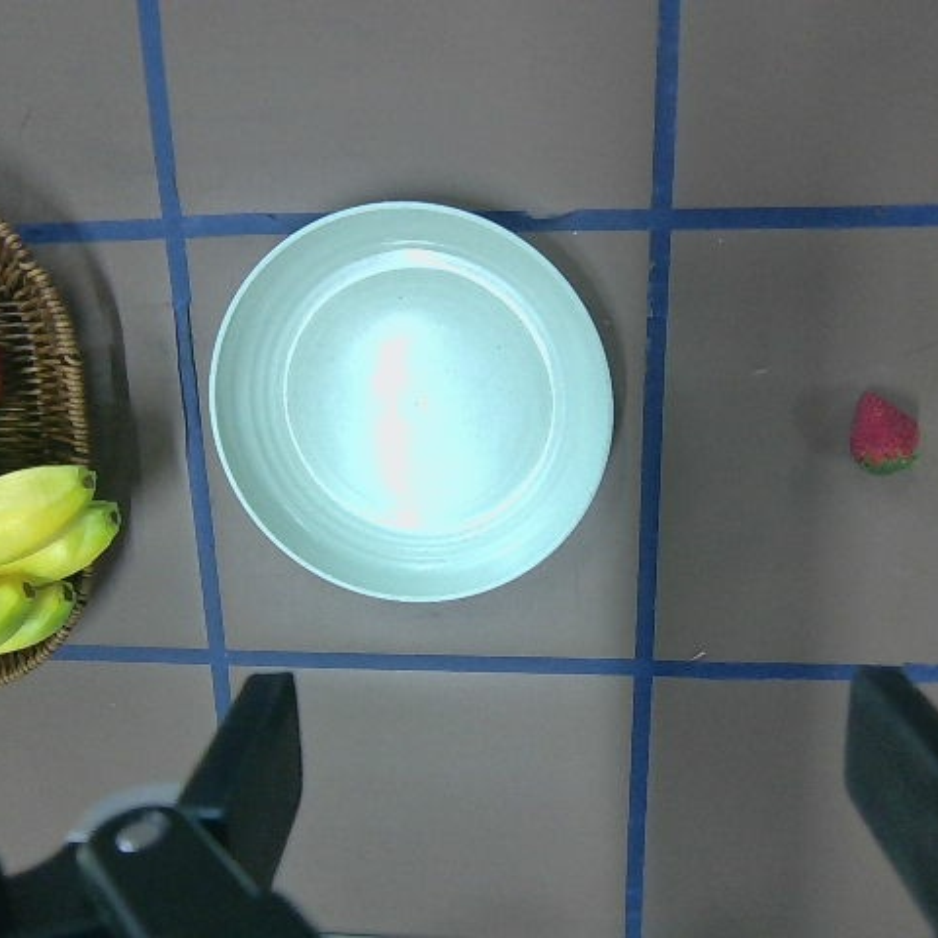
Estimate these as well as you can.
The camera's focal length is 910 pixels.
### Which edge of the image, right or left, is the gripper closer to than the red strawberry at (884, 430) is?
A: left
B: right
A

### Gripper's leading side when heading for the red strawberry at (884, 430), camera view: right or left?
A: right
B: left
A

